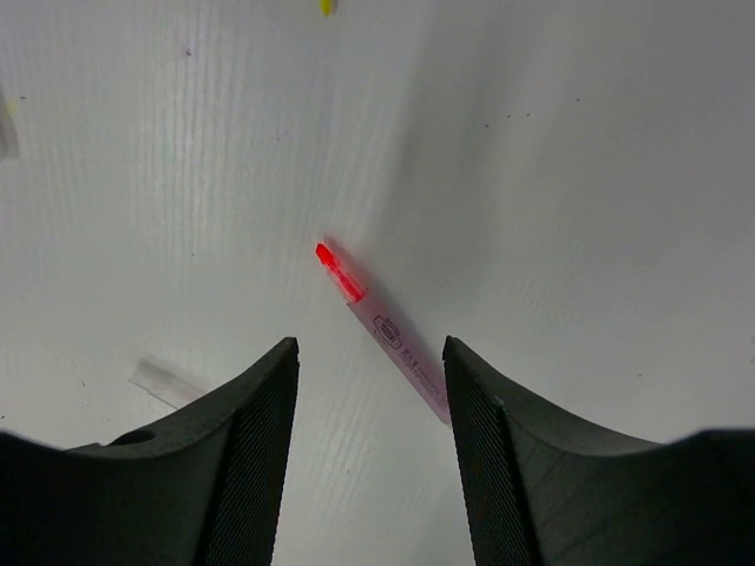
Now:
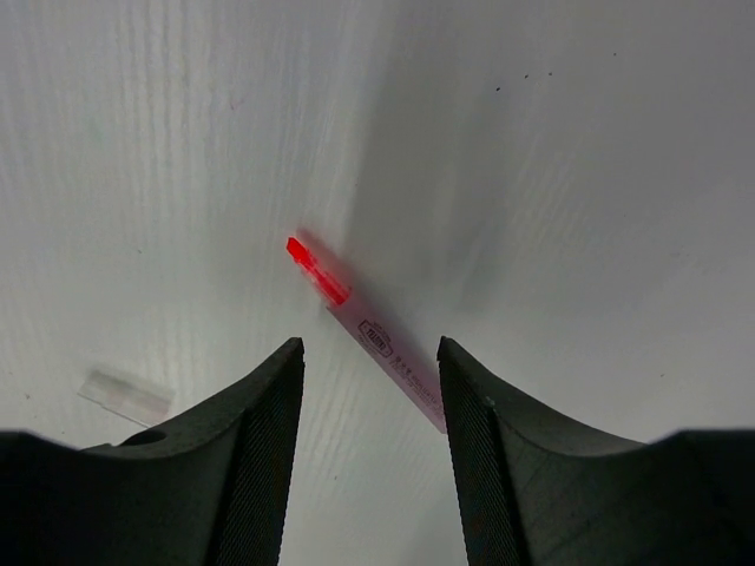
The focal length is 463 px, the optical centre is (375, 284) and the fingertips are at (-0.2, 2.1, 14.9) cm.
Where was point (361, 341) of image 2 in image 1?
[374, 334]
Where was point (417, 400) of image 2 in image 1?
[422, 390]
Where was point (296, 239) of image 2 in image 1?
[324, 245]
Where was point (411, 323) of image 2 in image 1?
[417, 319]
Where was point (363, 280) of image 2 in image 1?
[378, 280]
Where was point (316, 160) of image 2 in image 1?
[342, 180]
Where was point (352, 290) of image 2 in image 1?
[368, 289]
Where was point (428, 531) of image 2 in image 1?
[437, 528]
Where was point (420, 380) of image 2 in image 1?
[425, 371]
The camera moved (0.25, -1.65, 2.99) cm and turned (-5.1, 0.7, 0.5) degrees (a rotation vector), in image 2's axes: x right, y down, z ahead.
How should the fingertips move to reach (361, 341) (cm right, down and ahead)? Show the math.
Same point in image 1: (374, 334)
Lens distortion: small
Corrected for the turn = (374, 334) rotated by (5.1, -0.7, -0.5) degrees = (369, 293)
Shift in y = 293 − 341 = -48 px
Pixels from centre = 293 − 284 = 9 px
Depth = (focal length × move down − pixels from centre × move ahead) ÷ shift = (463 × (-1.65) − 9 × 2.99) ÷ (-48) = (-763.95 − 26.91) ÷ (-48) = -790.86 ÷ (-48) = 16.5 cm
Right of the camera = (x − centre x) × depth ÷ focal length = (361 − 375) × 16.5 ÷ 463 = -0.5 cm
Down from the camera = (y − centre y) × depth ÷ focal length = (341 − 284) × 16.5 ÷ 463 = 2.0 cm
From the fingertips = (right, down, depth) − fingertips = (-0.5, 2.0, 16.5) − (-0.2, 2.1, 14.9) = (-0.3, -0.1, 1.6) cm
Between the fingers? maybe
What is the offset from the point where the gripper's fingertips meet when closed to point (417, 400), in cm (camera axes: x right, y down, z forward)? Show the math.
Same point in image 1: (422, 390)
Lens distortion: small
Corrected for the turn = (422, 390) rotated by (5.1, -0.7, -0.5) degrees = (416, 347)
Shift in y = 347 − 400 = -53 px
Pixels from centre = 347 − 284 = 63 px
Depth = (focal length × move down − pixels from centre × move ahead) ÷ shift = (463 × (-1.65) − 63 × 2.99) ÷ (-53) = (-763.95 − 188.37) ÷ (-53) = -952.32 ÷ (-53) = 18.0 cm
Right of the camera = (x − centre x) × depth ÷ focal length = (417 − 375) × 18.0 ÷ 463 = 1.6 cm
Down from the camera = (y − centre y) × depth ÷ focal length = (400 − 284) × 18.0 ÷ 463 = 4.5 cm
From the fingertips = (right, down, depth) − fingertips = (1.6, 4.5, 18.0) − (-0.2, 2.1, 14.9) = (1.8, 2.4, 3.1) cm
Between the fingers? no
